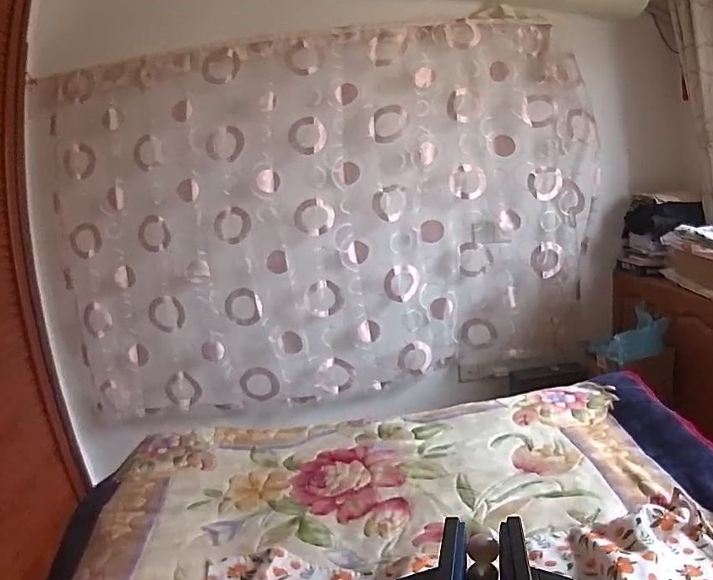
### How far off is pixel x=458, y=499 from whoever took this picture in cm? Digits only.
99.3

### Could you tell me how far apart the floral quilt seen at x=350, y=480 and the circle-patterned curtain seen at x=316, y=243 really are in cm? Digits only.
111.6

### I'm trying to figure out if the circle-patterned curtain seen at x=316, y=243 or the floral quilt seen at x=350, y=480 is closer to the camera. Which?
floral quilt

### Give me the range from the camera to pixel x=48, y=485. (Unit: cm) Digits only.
99.0

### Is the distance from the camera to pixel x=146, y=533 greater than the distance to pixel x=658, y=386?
No.

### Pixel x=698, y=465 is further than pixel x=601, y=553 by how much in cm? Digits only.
24.1

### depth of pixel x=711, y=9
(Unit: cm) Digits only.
160.6

